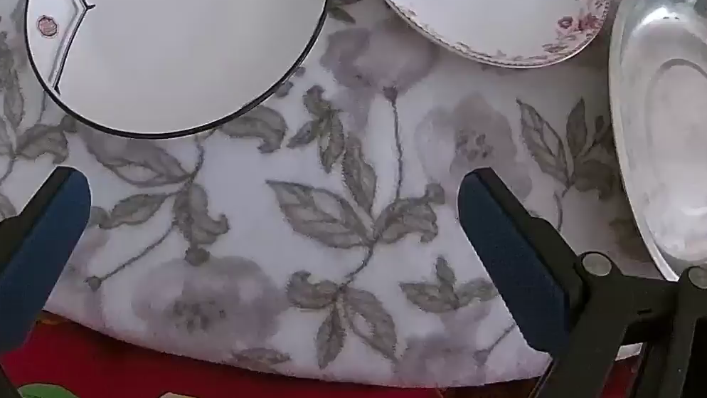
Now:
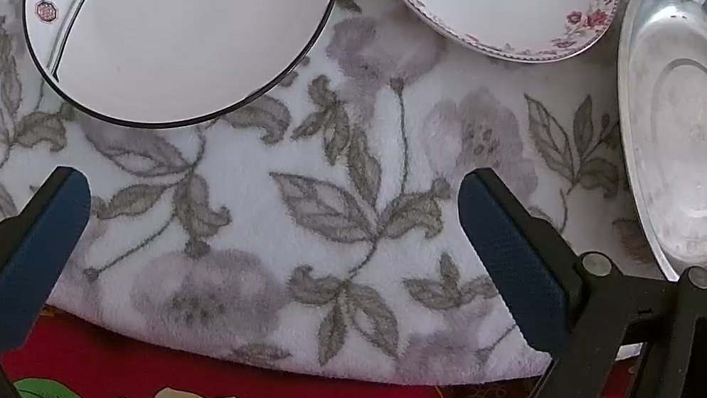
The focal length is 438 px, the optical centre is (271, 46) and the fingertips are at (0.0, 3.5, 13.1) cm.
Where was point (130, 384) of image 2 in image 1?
[133, 388]
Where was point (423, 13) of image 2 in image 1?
[415, 22]
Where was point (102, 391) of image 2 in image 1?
[105, 395]
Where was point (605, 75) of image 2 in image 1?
[597, 78]
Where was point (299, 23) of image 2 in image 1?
[292, 34]
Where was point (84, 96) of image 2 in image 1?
[85, 108]
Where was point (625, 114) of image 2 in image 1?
[618, 116]
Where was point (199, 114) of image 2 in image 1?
[197, 124]
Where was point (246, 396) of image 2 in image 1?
out of view
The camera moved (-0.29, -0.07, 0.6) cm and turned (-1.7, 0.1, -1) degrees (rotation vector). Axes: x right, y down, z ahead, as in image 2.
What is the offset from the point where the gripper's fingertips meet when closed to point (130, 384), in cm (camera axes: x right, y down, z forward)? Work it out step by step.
Same point in image 1: (133, 388)
Lens distortion: too large to triangulate
Depth by eye ≈ 15.1 cm
Right of the camera ≈ -6.6 cm
Down from the camera ≈ 15.7 cm
Offset = (right, down, depth) - fingertips = (-6.6, 15.7, 15.1) - (0.0, 3.5, 13.1) = (-6.6, 12.2, 2.0) cm
Would the fingertips close on that exact spot? no
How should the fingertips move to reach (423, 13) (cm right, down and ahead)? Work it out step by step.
Same point in image 1: (415, 22)
Lens distortion: small
Without the rotation = (415, 22) rotated by (1.7, -0.1, 1) degrees = (415, 11)
Disparity in x = 415 - 423 = -8 px, too small to triangulate
Depth by eye ≈ 21.0 cm
Right of the camera ≈ 7.6 cm
Down from the camera ≈ -1.7 cm
Offset = (right, down, depth) - fingertips = (7.6, -1.7, 21.0) - (0.0, 3.5, 13.1) = (7.6, -5.2, 7.9) cm
Would the fingertips close on that exact spot? no
